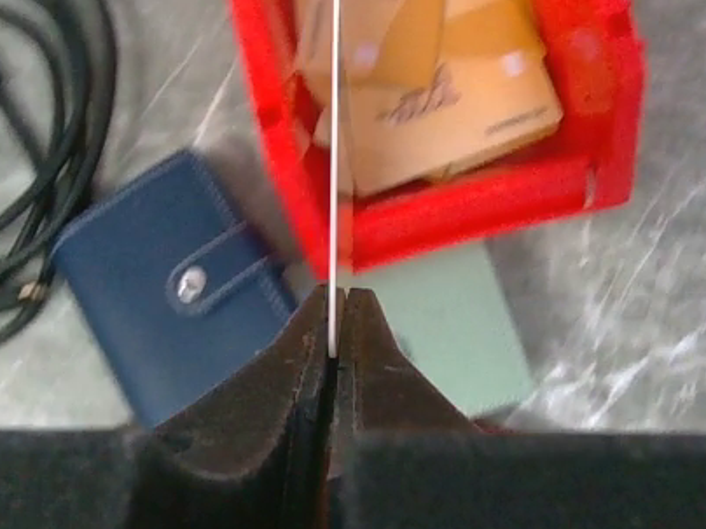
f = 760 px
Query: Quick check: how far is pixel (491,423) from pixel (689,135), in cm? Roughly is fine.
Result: About 14 centimeters
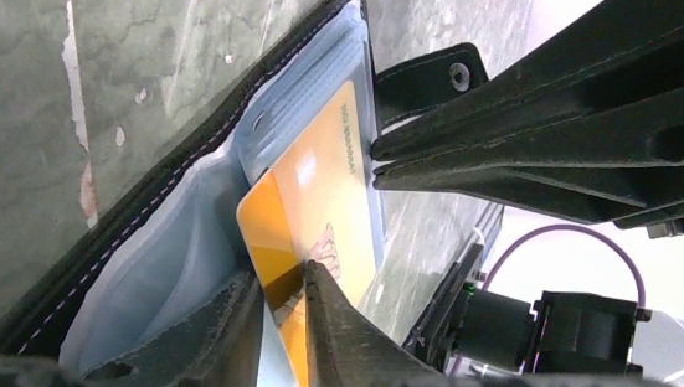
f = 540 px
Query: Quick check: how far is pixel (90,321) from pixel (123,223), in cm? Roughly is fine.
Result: About 2 centimeters
